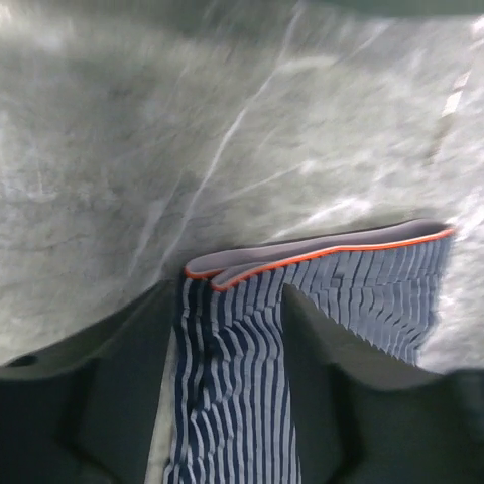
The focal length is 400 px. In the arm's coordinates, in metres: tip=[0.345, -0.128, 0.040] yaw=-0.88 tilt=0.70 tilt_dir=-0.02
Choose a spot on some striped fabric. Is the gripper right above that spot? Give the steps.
Striped fabric: pixel (377, 287)
Where the gripper would land: (200, 266)
Offset right in the picture ~ 0.107 m
Offset up in the picture ~ -0.034 m
Picture right, in the arm's axes = (cos(yaw), sin(yaw)) = (cos(-0.88), sin(-0.88)) = (0.637, -0.771)
Picture up, in the arm's axes = (-sin(yaw), cos(yaw)) = (0.771, 0.637)
Move = offset right * picture right + offset up * picture up = 0.107 * (0.637, -0.771) + (-0.034) * (0.771, 0.637) = (0.042, -0.104) m
Target = tip + move = (0.345, -0.128) + (0.042, -0.104) = (0.387, -0.232) m
Distance to move = sqrt(0.042**2 + (-0.104)**2) = 0.112 m
Lined up (within 0.02 m)? 0.112 >= 0.02, so no
